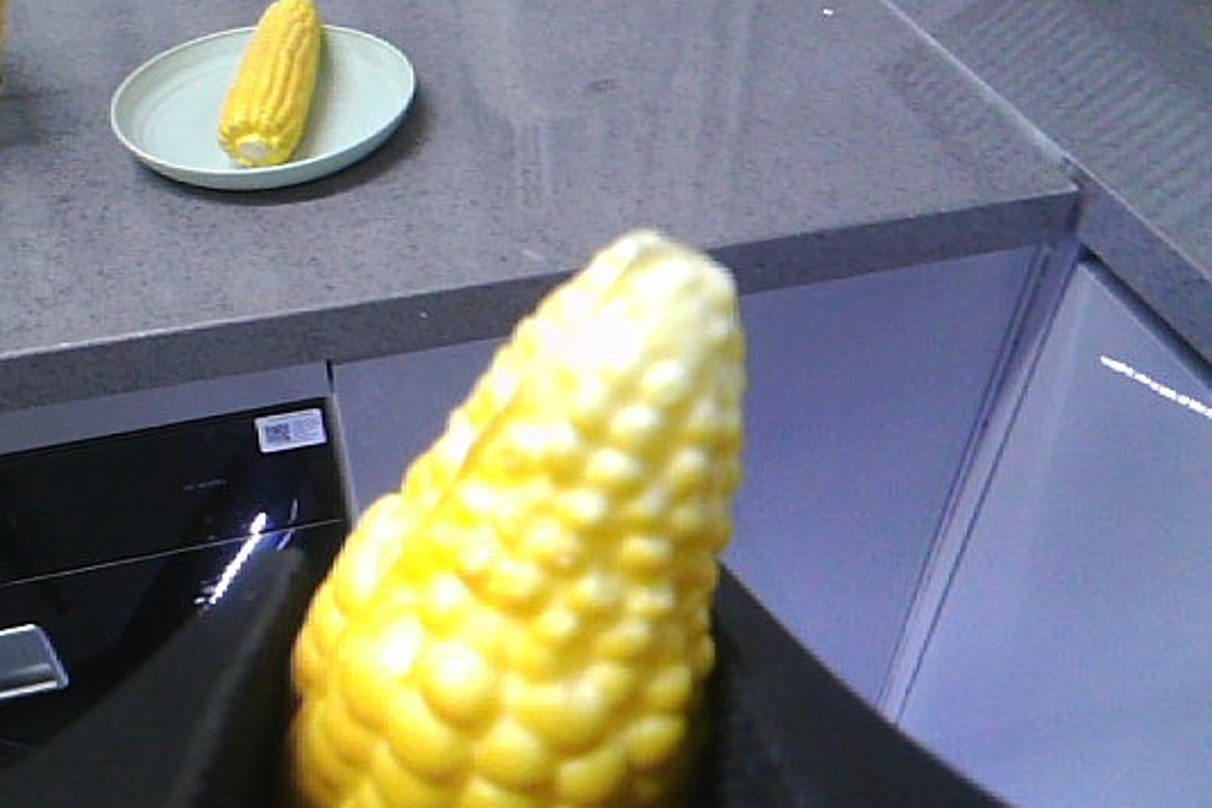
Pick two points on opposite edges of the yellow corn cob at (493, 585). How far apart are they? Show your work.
True span: about 3.2 cm
Endpoints: (336, 563), (707, 617)
Span in pixels = sqrt((707 - 336)^2 + (617 - 563)^2) = 375 px
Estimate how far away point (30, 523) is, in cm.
74.2
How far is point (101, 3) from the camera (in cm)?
94.9
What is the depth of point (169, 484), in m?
0.731
